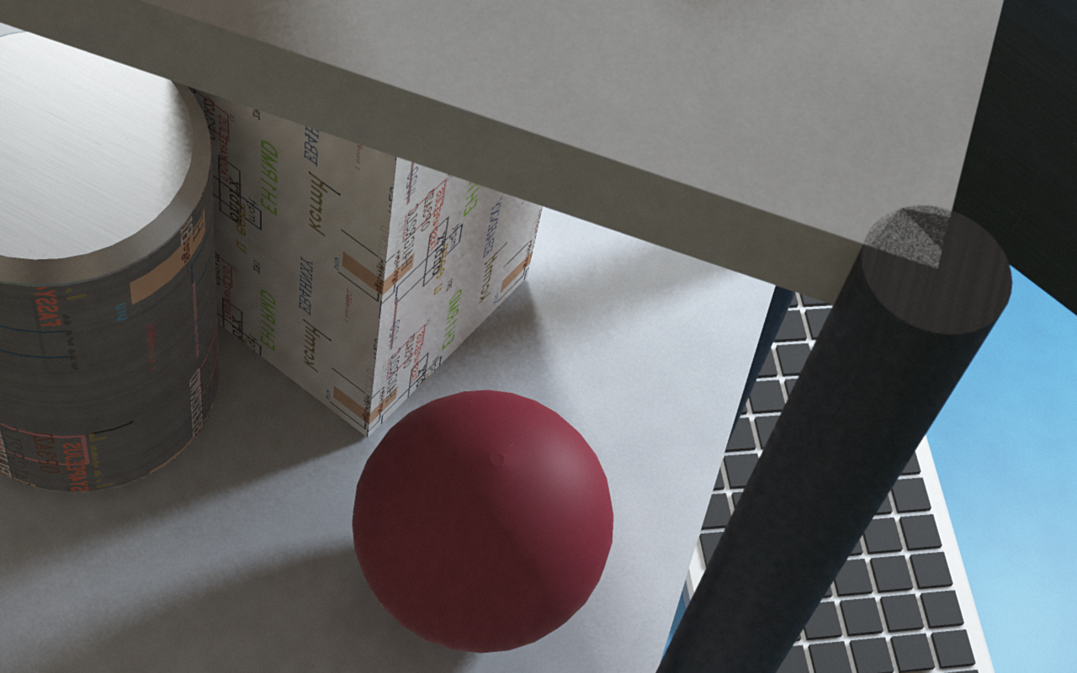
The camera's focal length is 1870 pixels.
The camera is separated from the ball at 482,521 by 44.4 centimetres.
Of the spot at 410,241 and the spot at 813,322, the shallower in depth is the spot at 410,241.
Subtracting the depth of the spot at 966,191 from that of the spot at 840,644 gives -31.7 centimetres.
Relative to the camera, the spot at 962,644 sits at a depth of 82.4 centimetres.
